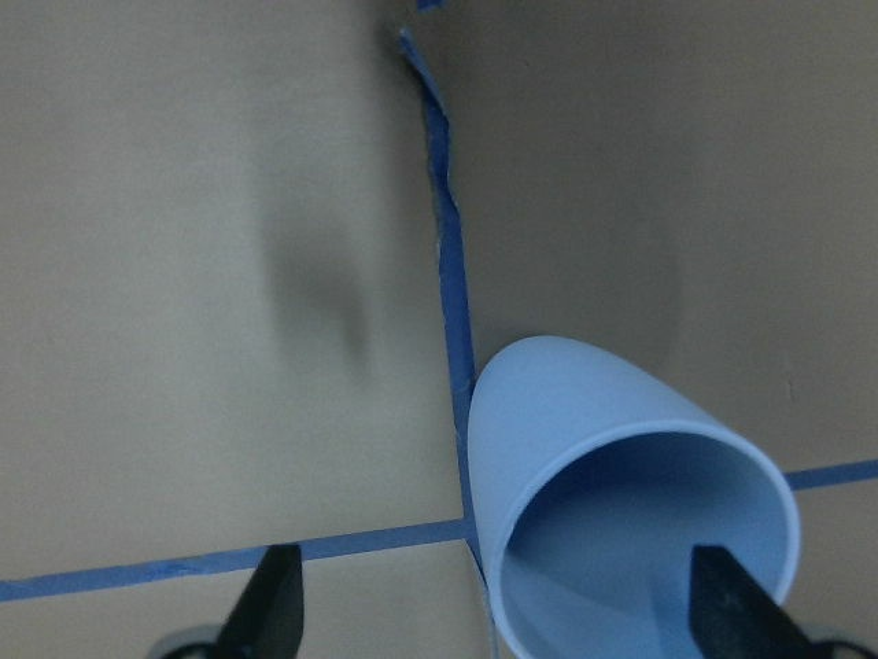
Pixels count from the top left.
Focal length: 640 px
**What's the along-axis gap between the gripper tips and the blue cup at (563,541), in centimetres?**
6.1 cm

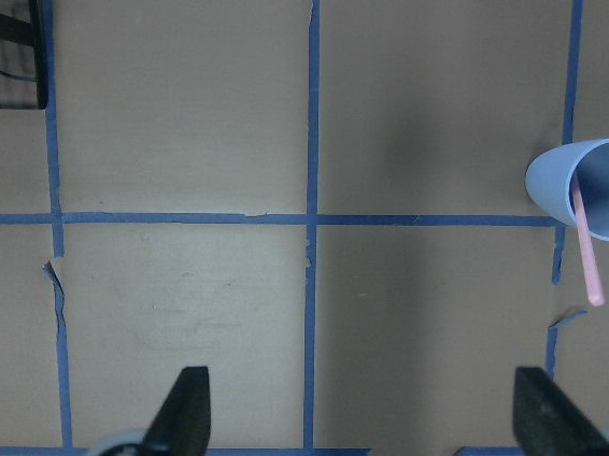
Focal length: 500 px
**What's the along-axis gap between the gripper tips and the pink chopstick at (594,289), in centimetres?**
20.3 cm

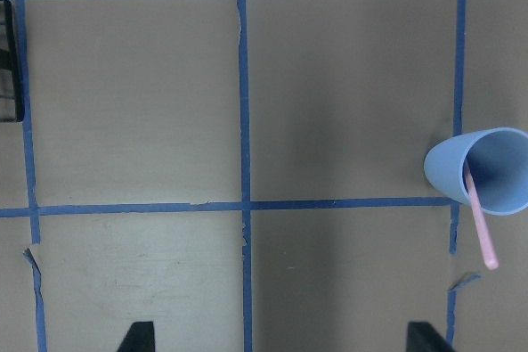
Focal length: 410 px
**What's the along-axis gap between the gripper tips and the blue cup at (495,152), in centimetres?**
28.1 cm

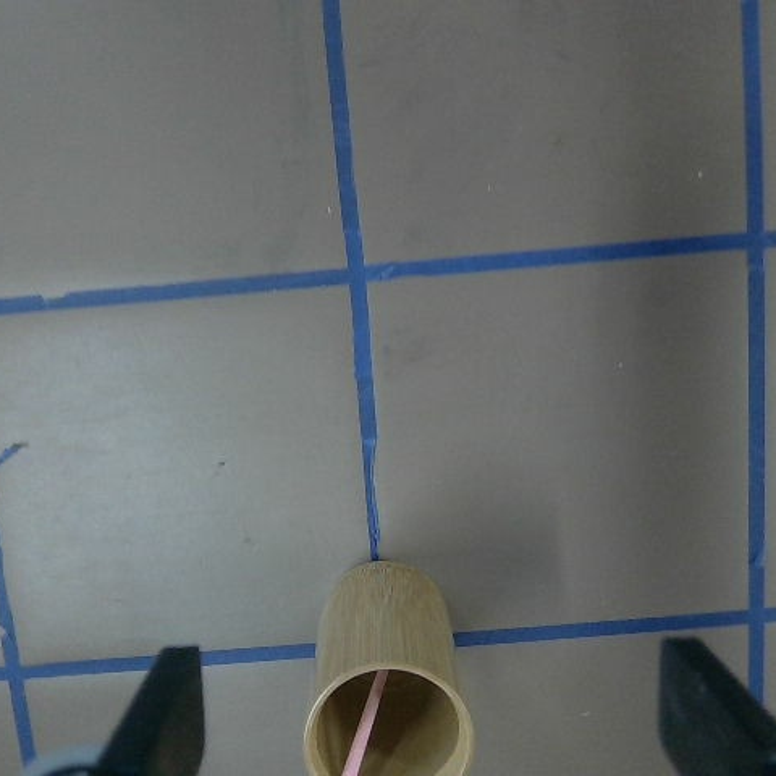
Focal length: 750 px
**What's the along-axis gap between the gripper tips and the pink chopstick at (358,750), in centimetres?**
20.6 cm

